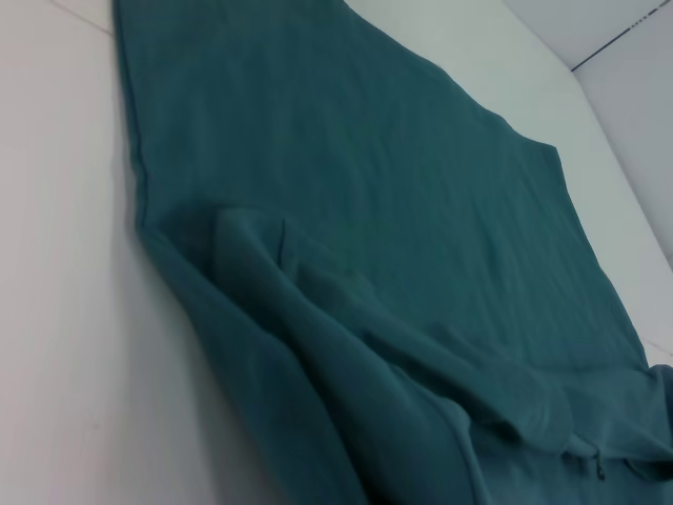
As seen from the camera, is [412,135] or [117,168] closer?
[117,168]

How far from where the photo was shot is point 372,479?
9.80 inches

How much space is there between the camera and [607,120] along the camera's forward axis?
3.329 feet

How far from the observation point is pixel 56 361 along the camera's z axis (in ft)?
0.643

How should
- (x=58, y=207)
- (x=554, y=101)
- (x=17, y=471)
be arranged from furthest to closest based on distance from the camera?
(x=554, y=101)
(x=58, y=207)
(x=17, y=471)

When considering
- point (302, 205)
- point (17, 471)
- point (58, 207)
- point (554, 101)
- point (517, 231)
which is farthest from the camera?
point (554, 101)

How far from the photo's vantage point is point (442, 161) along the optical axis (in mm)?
485

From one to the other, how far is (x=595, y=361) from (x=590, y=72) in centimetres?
70.6

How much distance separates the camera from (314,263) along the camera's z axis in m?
0.308

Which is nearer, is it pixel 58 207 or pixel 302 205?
pixel 58 207

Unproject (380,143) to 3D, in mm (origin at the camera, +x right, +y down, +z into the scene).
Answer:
(34, -75, 427)

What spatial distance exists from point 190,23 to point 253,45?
4.7 centimetres

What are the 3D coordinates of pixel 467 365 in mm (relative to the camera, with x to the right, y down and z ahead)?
(75, 60, 351)

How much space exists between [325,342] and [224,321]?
42 millimetres

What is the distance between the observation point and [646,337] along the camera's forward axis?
637 mm

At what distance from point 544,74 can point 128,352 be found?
0.842 meters

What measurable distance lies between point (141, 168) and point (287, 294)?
78 mm

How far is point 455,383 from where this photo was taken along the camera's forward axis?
0.333m

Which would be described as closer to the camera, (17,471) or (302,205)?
(17,471)

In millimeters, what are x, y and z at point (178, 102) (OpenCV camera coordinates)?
(-69, -71, 296)

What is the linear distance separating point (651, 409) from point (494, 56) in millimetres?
444

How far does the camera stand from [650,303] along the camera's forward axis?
713mm

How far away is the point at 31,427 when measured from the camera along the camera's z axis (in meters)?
0.181
